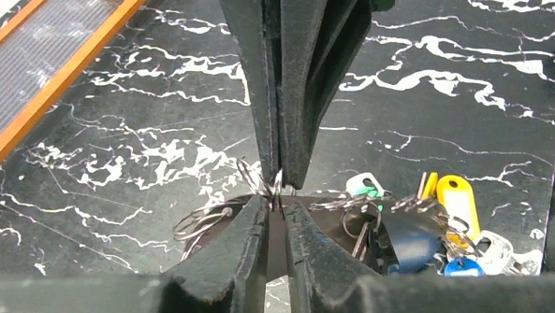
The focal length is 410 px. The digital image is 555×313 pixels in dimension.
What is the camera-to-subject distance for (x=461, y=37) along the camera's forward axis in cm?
32.9

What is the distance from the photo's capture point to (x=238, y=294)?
0.068 meters

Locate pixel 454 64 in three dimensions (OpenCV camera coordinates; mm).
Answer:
(140, -73, 316)

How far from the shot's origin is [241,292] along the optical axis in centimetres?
7.2

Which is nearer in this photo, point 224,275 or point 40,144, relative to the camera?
point 224,275

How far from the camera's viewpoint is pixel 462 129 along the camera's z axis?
28.1 cm

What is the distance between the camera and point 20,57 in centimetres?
48.4

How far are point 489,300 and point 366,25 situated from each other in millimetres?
146

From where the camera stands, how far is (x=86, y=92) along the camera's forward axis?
425 mm

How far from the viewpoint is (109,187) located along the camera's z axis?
33.8cm

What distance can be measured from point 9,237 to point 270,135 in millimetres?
306

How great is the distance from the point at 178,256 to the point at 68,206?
0.399 feet

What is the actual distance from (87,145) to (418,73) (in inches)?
11.79

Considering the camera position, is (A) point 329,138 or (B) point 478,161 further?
(A) point 329,138

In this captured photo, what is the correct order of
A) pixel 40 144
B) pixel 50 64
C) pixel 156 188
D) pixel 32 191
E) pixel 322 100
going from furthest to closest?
pixel 50 64, pixel 40 144, pixel 32 191, pixel 156 188, pixel 322 100

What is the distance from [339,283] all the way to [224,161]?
0.257 m

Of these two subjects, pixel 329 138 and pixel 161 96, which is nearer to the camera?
pixel 329 138

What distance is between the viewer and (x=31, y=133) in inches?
16.13

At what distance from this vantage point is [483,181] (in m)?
0.256

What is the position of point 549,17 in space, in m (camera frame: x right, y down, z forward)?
(0.218, -0.112, 0.318)

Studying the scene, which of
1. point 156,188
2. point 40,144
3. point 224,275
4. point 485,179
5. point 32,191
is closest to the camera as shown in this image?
point 224,275

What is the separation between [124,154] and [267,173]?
0.249m

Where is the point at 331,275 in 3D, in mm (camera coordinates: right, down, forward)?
(10, 22, 76)
